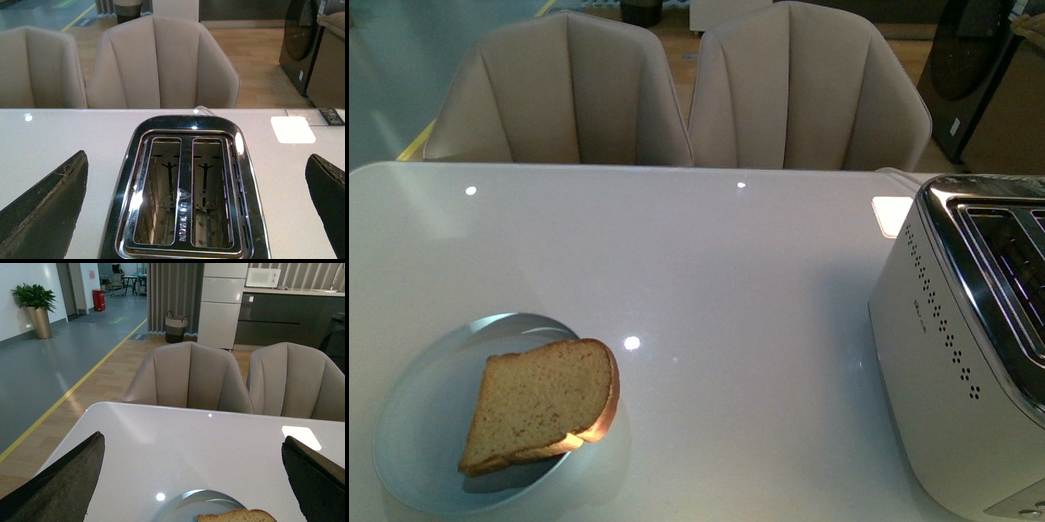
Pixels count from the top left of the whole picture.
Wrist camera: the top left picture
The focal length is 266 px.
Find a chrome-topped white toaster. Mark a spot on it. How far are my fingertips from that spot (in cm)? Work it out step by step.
Where the fingertips would meet: at (195, 161), depth ≈ 10.0 cm
Chrome-topped white toaster: at (184, 128), depth ≈ 35.0 cm
Ahead = object depth - fingertip depth = 35.0 - 10.0 = 25.0 cm
Right of the fingertips ≈ 0.5 cm
Down from the fingertips ≈ 1.2 cm
Total distance = sqrt(ahead^2 + right^2 + down^2) = sqrt(25.0^2 + 0.5^2 + 1.2^2) = 25.0 cm
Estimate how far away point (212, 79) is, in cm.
87.6
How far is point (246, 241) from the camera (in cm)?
22.7
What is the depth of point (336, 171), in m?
0.087
